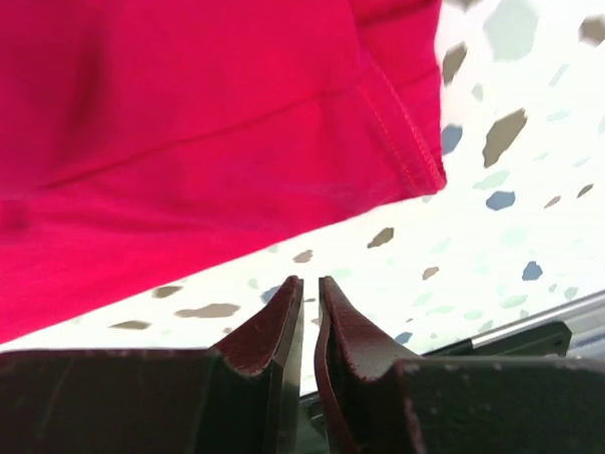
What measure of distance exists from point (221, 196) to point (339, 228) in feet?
0.184

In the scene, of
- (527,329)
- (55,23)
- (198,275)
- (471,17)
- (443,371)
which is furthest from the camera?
(527,329)

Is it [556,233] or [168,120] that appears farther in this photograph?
[556,233]

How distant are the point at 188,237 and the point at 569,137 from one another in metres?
0.168

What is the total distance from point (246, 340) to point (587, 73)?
0.160 metres

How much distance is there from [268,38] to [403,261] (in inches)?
5.12

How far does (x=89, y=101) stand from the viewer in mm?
115

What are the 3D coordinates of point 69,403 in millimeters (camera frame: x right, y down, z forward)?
(-19, 14, 31)

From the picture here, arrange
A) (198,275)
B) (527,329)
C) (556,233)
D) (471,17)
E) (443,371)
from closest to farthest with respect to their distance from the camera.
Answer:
(443,371)
(471,17)
(198,275)
(556,233)
(527,329)

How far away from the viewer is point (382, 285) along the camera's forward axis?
0.698 ft

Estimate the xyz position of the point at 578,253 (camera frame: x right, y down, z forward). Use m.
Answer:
(0.163, 0.015, 0.226)

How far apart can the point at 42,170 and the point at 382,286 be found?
16.2 centimetres

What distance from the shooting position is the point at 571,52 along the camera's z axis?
14.1 cm

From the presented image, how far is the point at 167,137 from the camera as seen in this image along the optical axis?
0.132 m

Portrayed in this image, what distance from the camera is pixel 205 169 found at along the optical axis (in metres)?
0.142

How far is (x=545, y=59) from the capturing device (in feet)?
0.462

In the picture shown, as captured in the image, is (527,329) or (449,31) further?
(527,329)

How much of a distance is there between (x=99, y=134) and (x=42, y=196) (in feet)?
0.116

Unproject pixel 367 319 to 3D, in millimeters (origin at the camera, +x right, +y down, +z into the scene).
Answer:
(16, 23, 97)

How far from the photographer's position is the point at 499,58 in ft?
0.452

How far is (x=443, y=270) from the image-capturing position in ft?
0.700

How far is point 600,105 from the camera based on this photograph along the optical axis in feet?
0.521

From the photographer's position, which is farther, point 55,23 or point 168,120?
point 168,120
